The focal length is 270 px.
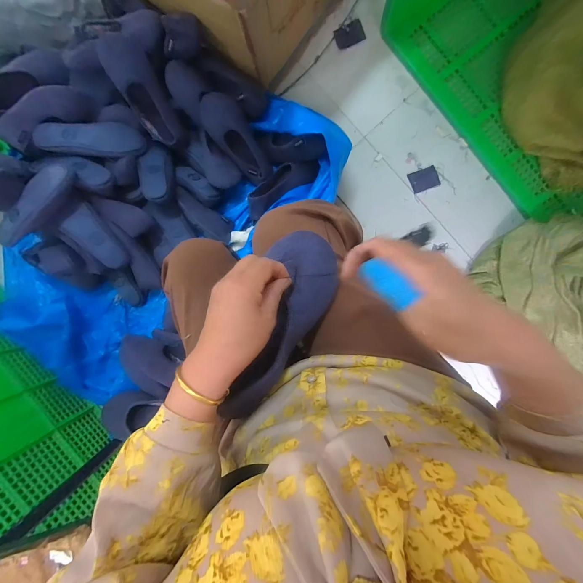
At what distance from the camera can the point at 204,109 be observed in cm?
68.7

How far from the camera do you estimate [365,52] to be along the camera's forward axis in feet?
2.541

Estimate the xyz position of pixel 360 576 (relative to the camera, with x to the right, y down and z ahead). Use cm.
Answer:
(4.0, 16.6, 15.7)

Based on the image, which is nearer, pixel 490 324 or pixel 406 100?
pixel 490 324

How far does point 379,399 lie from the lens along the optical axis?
300mm

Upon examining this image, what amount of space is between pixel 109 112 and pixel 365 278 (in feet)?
2.949

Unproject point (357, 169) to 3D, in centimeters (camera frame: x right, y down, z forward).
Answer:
(20.1, -37.1, 81.7)

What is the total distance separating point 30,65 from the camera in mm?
698

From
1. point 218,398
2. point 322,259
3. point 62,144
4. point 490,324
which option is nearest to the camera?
point 490,324

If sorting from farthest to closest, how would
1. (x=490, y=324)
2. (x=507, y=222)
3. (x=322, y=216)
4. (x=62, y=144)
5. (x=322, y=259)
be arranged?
(x=507, y=222) > (x=62, y=144) > (x=322, y=216) > (x=322, y=259) > (x=490, y=324)

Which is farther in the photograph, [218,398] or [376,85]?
[376,85]

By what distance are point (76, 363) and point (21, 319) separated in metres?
0.218

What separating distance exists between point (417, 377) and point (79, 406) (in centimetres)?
103.3

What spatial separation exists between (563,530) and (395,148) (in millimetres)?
871

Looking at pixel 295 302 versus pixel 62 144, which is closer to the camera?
pixel 295 302

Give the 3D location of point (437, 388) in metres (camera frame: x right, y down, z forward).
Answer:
(0.172, 0.114, 0.316)

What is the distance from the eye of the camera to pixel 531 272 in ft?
2.424

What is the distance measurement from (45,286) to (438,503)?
1.176 meters

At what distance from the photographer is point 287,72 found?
795 millimetres

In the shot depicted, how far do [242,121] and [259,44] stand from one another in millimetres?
164

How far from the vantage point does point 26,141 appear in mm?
702

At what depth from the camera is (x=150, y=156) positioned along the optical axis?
746mm

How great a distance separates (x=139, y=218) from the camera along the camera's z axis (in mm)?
755
